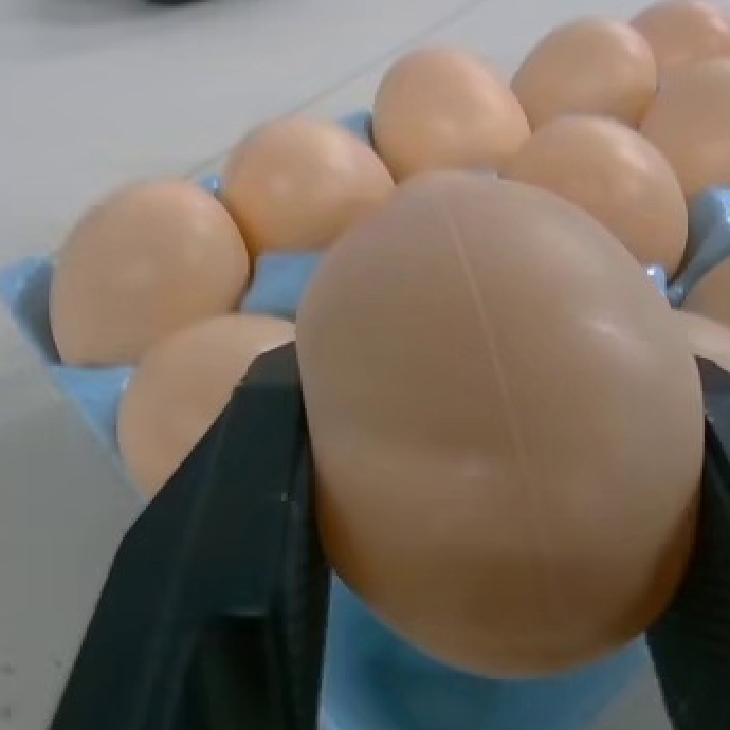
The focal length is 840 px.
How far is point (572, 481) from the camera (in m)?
0.066
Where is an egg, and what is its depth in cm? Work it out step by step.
Position in the image: (498, 375)
Opposite edges: (311, 446), (702, 396)
Size in the image = √((702 − 311)² + (446 − 396)²) = 394 px
Physical size ≈ 3.4 cm
Depth = focal length × physical size ÷ size in the image = 840 × 3.4 ÷ 394 = 7.2 cm
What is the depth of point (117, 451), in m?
0.157
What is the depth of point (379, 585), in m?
0.071
